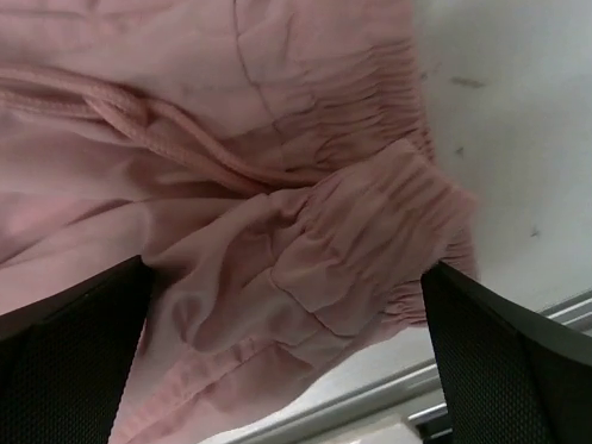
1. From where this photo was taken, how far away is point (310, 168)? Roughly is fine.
15cm, roughly.
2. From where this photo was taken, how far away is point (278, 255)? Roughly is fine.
14cm, roughly.
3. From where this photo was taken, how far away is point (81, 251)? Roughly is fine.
15cm, roughly.
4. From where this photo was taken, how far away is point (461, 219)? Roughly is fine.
14cm, roughly.
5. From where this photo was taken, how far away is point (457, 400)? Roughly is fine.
11cm, roughly.
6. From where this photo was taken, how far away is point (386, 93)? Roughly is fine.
14cm, roughly.
